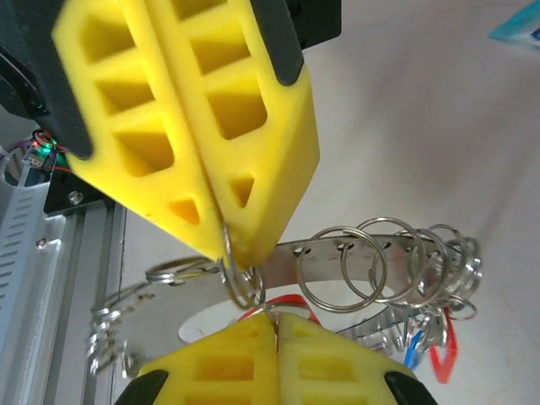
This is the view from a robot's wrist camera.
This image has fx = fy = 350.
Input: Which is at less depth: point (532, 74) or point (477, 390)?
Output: point (477, 390)
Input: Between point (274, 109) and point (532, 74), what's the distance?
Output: 39.9 cm
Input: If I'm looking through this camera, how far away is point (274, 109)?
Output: 6.7 cm
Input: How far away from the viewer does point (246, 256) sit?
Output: 7.1 cm
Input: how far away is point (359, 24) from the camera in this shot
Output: 45.7 cm
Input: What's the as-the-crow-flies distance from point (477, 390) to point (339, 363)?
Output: 18.7 cm
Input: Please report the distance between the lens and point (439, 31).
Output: 42.0 cm
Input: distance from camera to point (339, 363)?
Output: 7.1 cm
